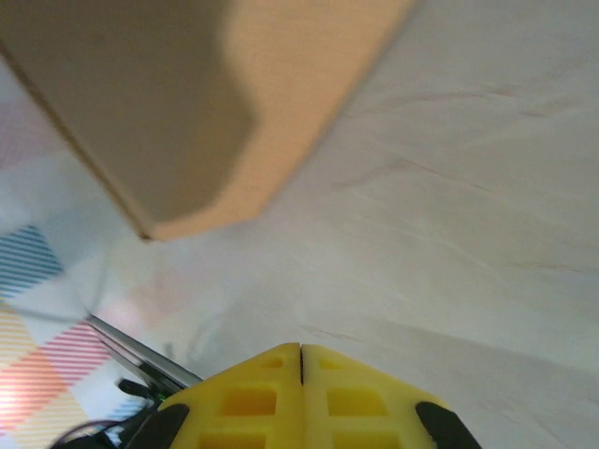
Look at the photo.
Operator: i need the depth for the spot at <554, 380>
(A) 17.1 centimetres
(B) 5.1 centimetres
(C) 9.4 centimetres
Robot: C
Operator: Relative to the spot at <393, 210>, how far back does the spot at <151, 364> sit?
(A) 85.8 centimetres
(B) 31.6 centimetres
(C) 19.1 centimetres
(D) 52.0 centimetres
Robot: B
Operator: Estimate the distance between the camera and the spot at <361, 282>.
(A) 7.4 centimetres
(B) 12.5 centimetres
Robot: B
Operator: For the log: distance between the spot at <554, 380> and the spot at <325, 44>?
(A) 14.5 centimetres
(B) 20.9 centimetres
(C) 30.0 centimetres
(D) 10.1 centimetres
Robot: D
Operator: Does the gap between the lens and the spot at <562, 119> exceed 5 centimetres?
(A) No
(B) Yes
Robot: B
